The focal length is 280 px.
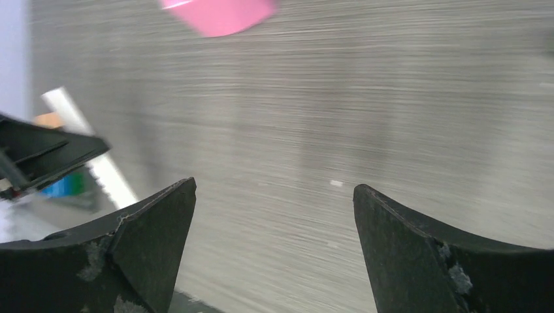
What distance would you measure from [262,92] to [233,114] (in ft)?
0.143

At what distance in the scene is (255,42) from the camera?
296 mm

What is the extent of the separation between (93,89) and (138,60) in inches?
4.13

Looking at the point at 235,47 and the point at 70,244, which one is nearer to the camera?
the point at 70,244

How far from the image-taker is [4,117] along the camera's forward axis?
0.250m

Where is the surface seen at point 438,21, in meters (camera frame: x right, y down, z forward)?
(0.128, -0.109, 0.224)

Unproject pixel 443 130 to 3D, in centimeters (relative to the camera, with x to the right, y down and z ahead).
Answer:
(13.4, -2.2, 22.8)

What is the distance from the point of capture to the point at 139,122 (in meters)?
0.383

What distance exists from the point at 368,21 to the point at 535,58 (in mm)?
124

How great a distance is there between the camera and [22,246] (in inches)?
2.16

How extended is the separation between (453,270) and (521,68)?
0.214m

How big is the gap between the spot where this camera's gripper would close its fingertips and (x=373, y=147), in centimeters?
13.9

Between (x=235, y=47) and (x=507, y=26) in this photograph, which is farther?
(x=235, y=47)

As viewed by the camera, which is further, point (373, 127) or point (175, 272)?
point (373, 127)

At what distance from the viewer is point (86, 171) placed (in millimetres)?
432

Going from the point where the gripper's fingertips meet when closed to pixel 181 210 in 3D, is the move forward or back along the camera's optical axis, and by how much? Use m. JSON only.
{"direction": "back", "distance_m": 0.019}

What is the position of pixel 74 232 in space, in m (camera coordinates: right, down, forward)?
(-0.058, 0.021, 0.080)

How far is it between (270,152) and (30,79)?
492 millimetres

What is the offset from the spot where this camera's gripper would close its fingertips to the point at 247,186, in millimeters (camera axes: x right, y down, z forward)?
(-31, 16, 165)

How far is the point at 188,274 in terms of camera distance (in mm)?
366

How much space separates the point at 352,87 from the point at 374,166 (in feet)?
0.244

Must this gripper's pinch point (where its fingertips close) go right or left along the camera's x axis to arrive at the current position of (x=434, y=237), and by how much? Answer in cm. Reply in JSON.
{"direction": "right", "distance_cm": 4.7}

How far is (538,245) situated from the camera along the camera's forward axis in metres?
0.211

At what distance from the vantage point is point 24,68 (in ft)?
1.639

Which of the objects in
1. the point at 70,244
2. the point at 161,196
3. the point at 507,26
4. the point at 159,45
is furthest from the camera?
the point at 159,45

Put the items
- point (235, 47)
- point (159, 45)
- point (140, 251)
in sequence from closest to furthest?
point (140, 251), point (235, 47), point (159, 45)

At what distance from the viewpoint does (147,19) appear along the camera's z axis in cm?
36.1
